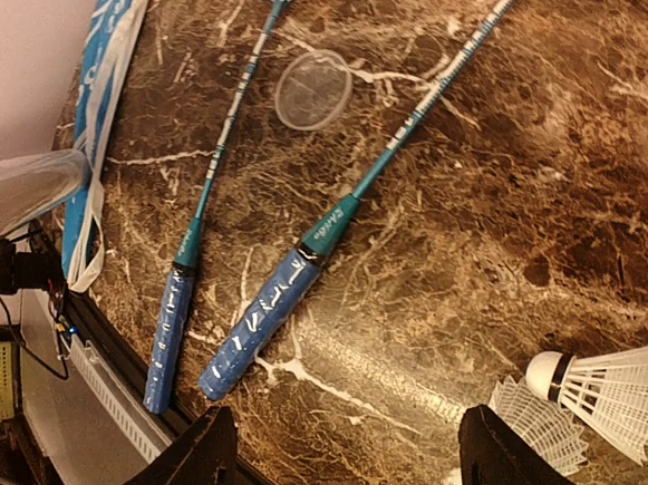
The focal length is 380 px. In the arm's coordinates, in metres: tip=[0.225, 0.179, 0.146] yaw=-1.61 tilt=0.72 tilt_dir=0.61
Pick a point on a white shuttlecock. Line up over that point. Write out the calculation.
White shuttlecock: at (547, 427)
Going straight down, the gripper lands at: (457, 342)
Offset right in the image ~ 0.058 m
Offset up in the image ~ -0.052 m
Image right, in the arm's axes = (cos(yaw), sin(yaw)) = (cos(-1.61), sin(-1.61)) = (-0.039, -0.999)
Image up, in the arm's axes = (-sin(yaw), cos(yaw)) = (0.999, -0.039)
Move = offset right * image right + offset up * image up = 0.058 * (-0.039, -0.999) + (-0.052) * (0.999, -0.039) = (-0.054, -0.056) m
New position = tip + move = (0.225, 0.179) + (-0.054, -0.056) = (0.171, 0.123) m
Length of the move = sqrt((-0.054)**2 + (-0.056)**2) = 0.078 m
Lined up to begin with (within 0.02 m)? 0.078 >= 0.02, so no
